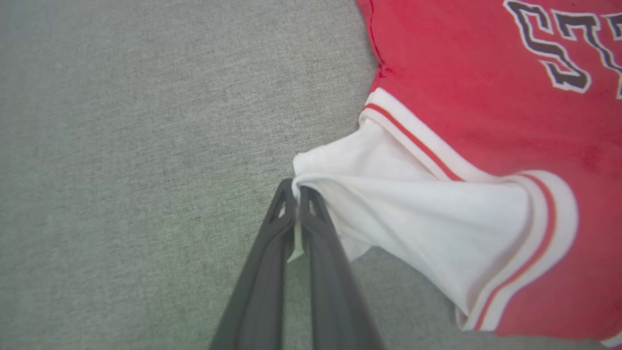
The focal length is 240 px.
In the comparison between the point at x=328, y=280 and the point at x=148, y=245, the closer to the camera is the point at x=328, y=280.
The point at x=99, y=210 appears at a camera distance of 12.2 cm.
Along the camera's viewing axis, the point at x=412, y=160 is 11.7 cm out.
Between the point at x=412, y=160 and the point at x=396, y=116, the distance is 2.3 cm.
